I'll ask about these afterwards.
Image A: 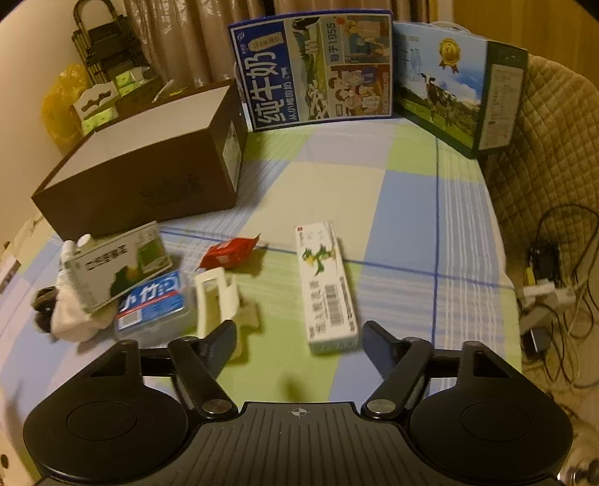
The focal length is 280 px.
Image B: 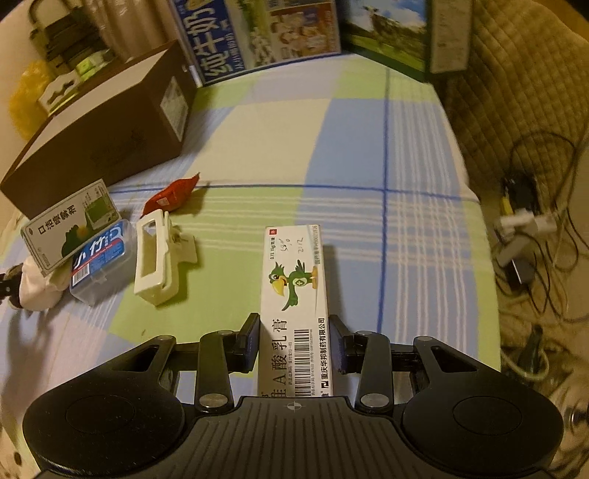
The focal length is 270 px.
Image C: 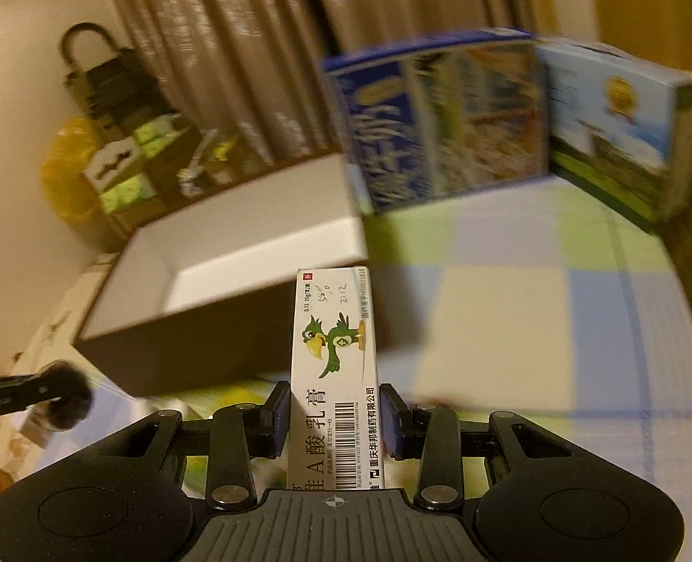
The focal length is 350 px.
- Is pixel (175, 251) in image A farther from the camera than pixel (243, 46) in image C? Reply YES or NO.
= NO
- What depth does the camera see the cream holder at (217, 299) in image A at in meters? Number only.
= 0.244
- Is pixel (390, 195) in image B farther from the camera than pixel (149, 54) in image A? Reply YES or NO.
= NO
